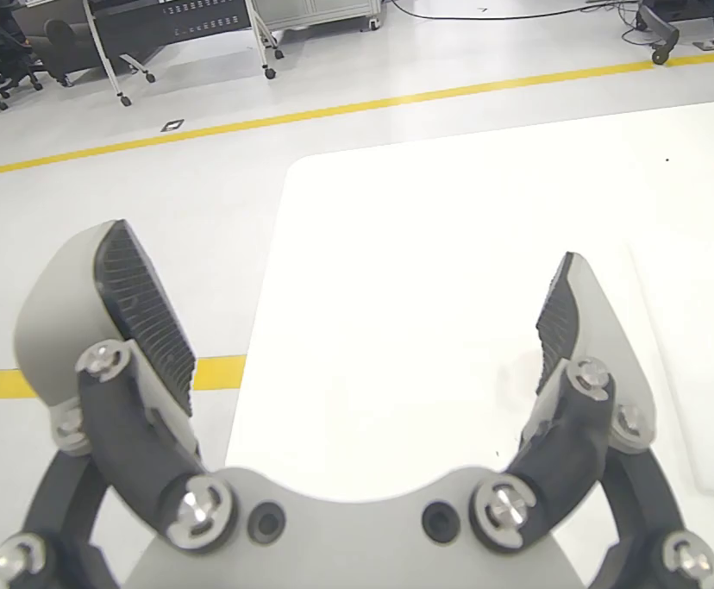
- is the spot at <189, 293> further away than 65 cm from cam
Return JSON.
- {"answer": true}
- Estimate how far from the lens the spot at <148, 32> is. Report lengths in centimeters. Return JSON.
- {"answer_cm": 244.8}
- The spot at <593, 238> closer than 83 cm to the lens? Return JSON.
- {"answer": true}
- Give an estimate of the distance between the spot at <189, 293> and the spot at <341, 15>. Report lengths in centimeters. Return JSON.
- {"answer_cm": 249.1}
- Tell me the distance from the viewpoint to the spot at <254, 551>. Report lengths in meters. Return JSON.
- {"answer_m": 0.060}
